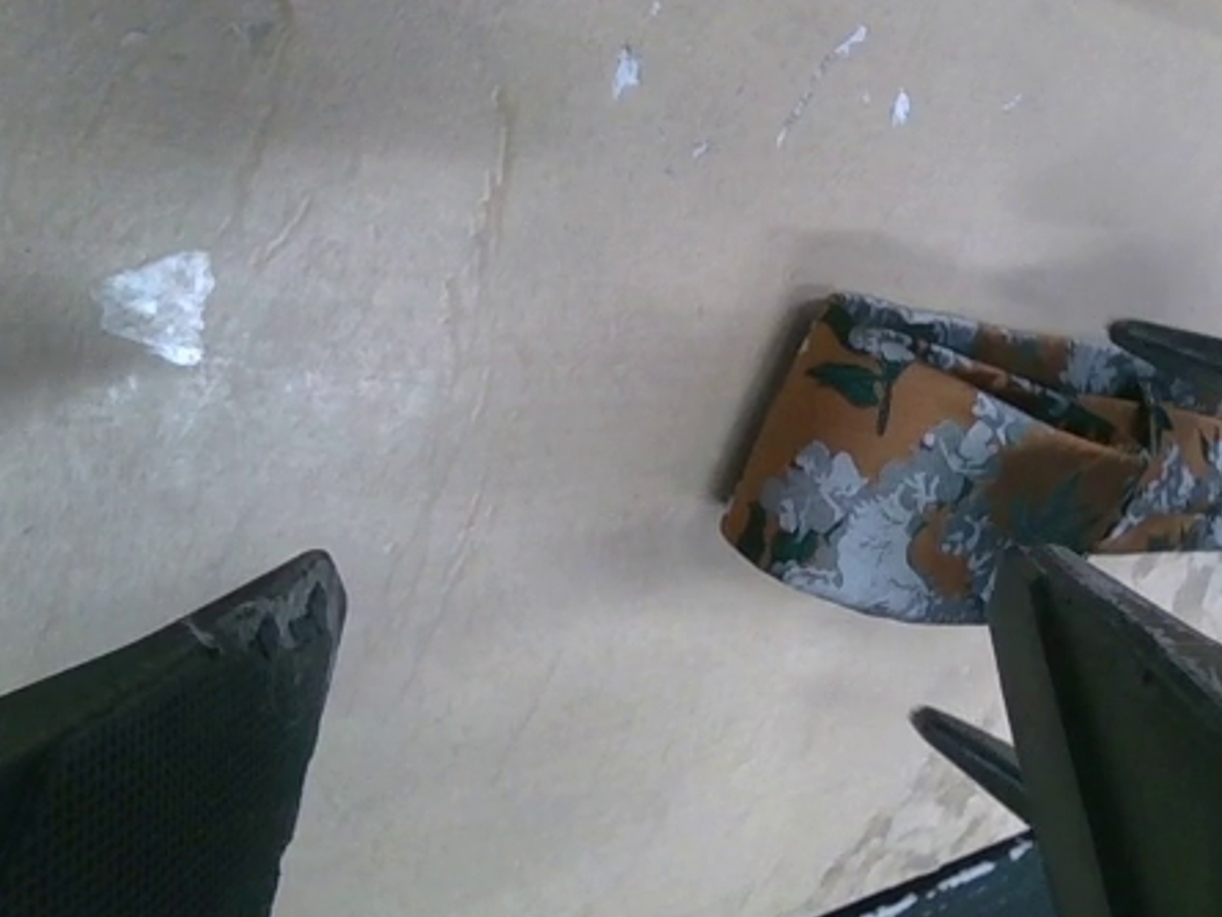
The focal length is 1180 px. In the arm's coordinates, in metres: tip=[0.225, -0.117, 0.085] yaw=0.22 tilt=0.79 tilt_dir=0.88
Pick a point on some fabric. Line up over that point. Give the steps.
Fabric: pixel (962, 437)
Going straight down, the gripper lands at: (426, 388)
Gap right in the picture ≈ 0.088 m
Gap up in the picture ≈ -0.018 m
Picture right, in the arm's axes = (cos(yaw), sin(yaw)) = (cos(0.22), sin(0.22)) = (0.976, 0.218)
Picture up, in the arm's axes = (-sin(yaw), cos(yaw)) = (-0.218, 0.976)
Move = gap right * picture right + gap up * picture up = 0.088 * (0.976, 0.218) + (-0.018) * (-0.218, 0.976) = (0.090, 0.002) m
Goal = tip + move = (0.225, -0.117) + (0.090, 0.002) = (0.315, -0.115) m
Distance to move = sqrt(0.090^2 + 0.002^2) = 0.090 m
Lined up before moving (within 0.02 m)? 0.090 >= 0.02, so no
